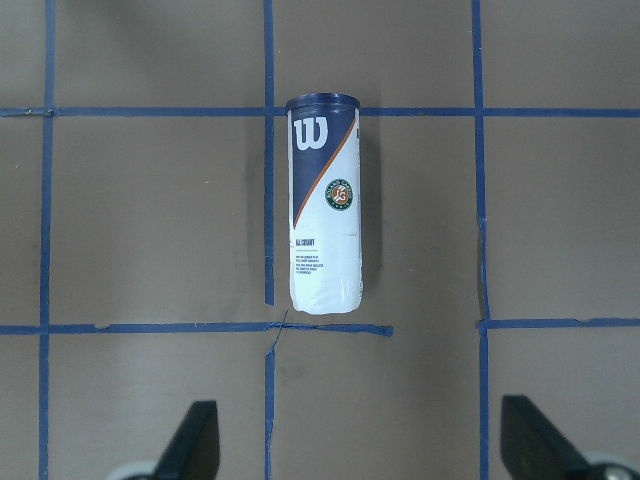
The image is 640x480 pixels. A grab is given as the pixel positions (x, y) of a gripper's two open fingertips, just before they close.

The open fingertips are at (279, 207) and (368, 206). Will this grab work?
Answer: Yes

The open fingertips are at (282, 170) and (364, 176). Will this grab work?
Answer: Yes

